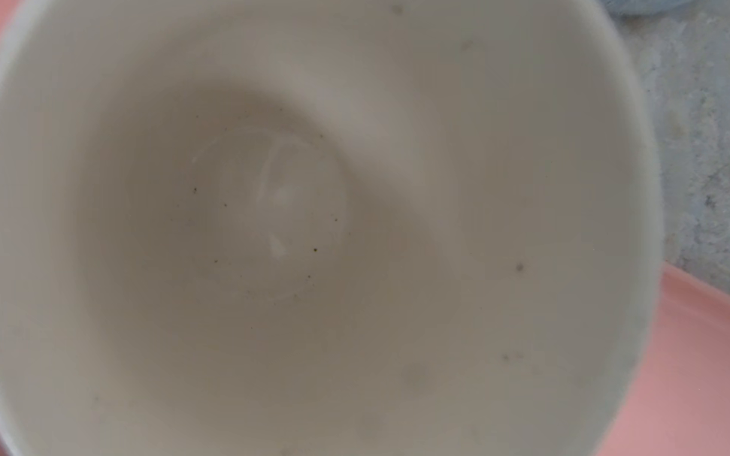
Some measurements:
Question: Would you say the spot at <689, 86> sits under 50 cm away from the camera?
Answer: yes

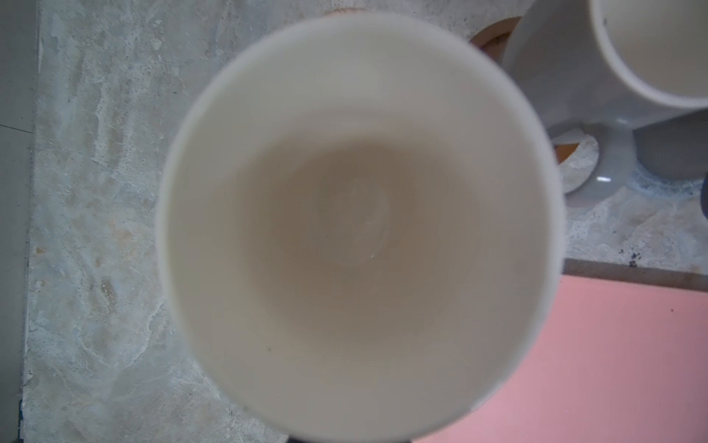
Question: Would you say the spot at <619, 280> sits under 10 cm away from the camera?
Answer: no

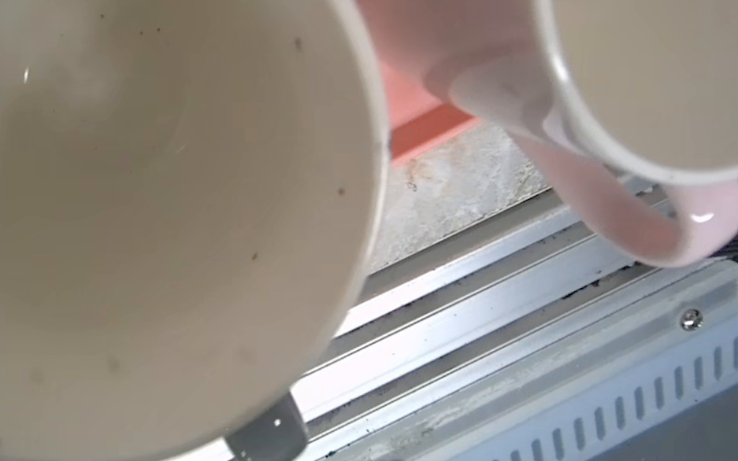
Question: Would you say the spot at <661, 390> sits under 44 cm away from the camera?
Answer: yes

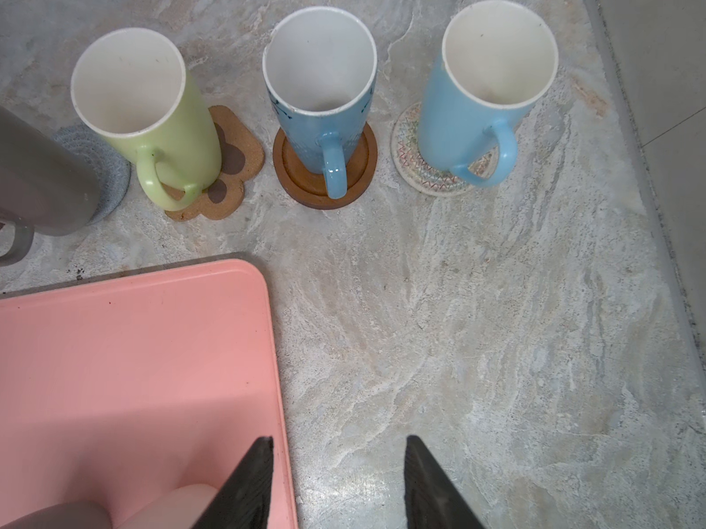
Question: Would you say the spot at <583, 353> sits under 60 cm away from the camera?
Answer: yes

